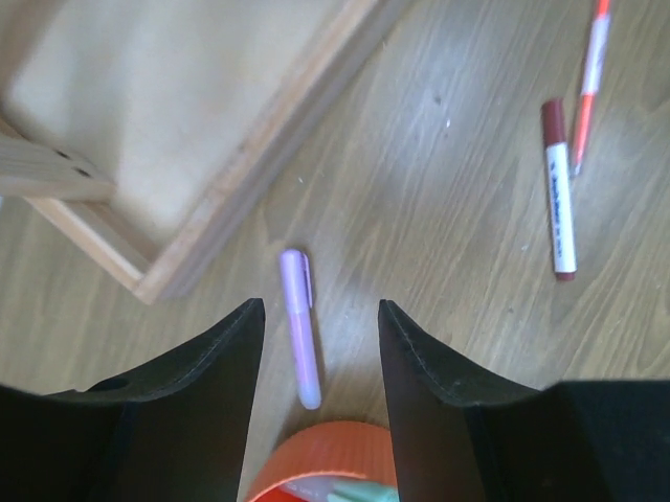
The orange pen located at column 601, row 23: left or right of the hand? Right
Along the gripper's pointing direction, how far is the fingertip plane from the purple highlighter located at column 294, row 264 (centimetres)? 10.3 cm
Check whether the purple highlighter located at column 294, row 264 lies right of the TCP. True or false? False
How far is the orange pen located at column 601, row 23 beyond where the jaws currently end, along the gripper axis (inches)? 8.1 in
